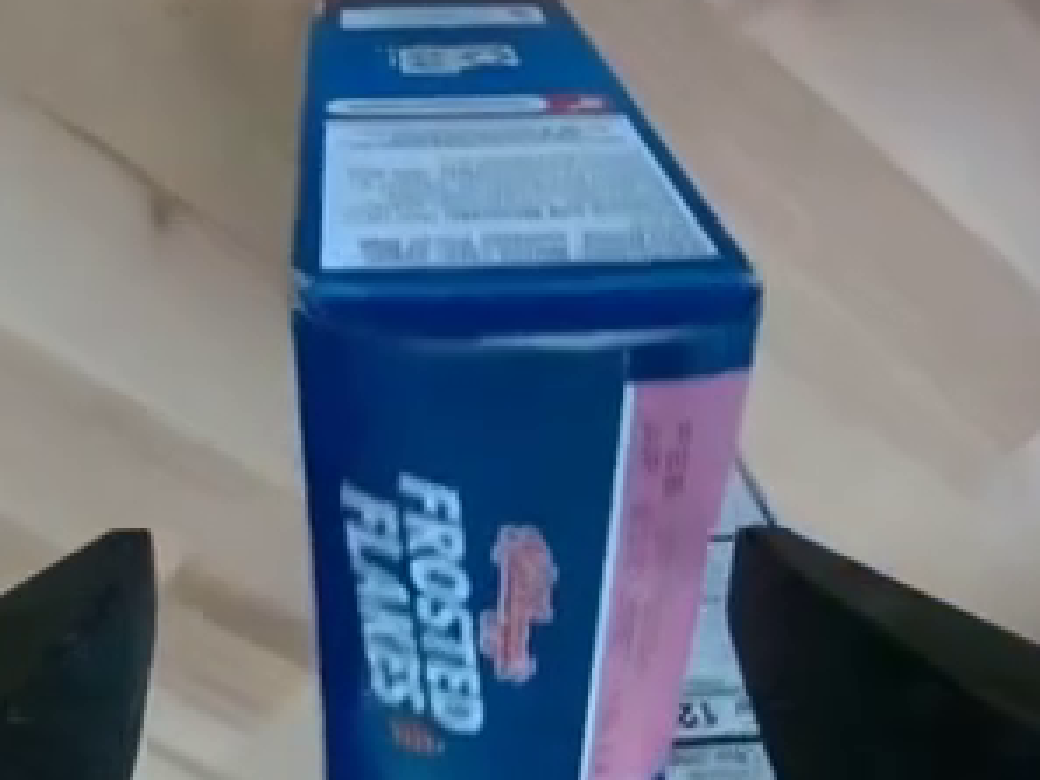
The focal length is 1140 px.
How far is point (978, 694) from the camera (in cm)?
7.2
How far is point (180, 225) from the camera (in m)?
0.23
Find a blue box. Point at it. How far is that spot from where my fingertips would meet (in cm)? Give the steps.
Where the fingertips would meet: at (477, 592), depth ≈ 10.9 cm
Blue box: at (516, 421), depth ≈ 10.5 cm
Ahead = object depth - fingertip depth = 10.5 - 10.9 = -0.4 cm
Right of the fingertips ≈ 0.3 cm
Down from the fingertips ≈ -1.6 cm
Straight-line distance = √(ahead² + right² + down²) = √((-0.4)² + 0.3² + (-1.6)²) = 1.7 cm
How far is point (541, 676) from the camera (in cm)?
12.1
